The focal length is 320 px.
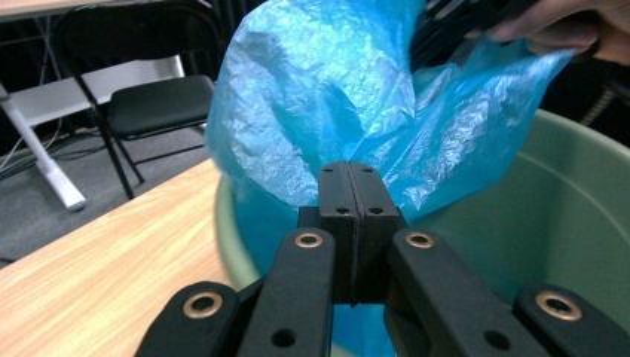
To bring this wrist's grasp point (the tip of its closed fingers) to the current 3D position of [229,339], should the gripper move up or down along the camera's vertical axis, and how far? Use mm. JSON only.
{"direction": "down", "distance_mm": 19}

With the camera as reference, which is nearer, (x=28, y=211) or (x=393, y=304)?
(x=393, y=304)

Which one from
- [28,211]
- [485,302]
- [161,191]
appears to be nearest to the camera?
[485,302]

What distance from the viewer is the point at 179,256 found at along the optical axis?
373mm

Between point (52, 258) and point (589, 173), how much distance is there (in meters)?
0.513

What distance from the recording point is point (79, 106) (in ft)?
4.989

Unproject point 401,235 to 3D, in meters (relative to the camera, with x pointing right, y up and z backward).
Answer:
(0.020, -0.013, -0.074)

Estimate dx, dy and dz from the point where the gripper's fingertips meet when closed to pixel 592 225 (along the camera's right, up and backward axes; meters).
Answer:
(0.150, -0.019, -0.071)

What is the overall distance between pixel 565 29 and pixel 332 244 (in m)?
0.238

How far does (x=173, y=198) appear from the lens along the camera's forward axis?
454mm

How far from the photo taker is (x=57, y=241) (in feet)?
1.294

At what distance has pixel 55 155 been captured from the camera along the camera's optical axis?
1663mm

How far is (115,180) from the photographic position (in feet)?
4.895

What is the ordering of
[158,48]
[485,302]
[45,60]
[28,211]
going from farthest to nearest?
1. [45,60]
2. [28,211]
3. [158,48]
4. [485,302]

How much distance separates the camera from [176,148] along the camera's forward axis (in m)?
1.645

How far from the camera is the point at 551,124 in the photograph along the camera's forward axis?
0.202 meters

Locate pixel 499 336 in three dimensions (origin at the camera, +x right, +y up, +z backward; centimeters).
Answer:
(2.8, -2.4, -4.8)

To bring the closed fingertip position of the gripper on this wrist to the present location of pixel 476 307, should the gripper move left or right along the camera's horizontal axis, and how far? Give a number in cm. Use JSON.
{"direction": "right", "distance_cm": 1.7}

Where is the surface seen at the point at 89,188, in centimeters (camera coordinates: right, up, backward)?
(-102.1, -4.2, -145.2)

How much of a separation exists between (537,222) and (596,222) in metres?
0.036

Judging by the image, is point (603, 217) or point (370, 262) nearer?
point (370, 262)

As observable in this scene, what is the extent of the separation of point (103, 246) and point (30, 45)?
5.511 ft

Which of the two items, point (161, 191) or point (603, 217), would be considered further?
point (161, 191)

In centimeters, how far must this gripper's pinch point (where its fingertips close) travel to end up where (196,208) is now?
36.6

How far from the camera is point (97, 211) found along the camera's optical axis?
1.326m
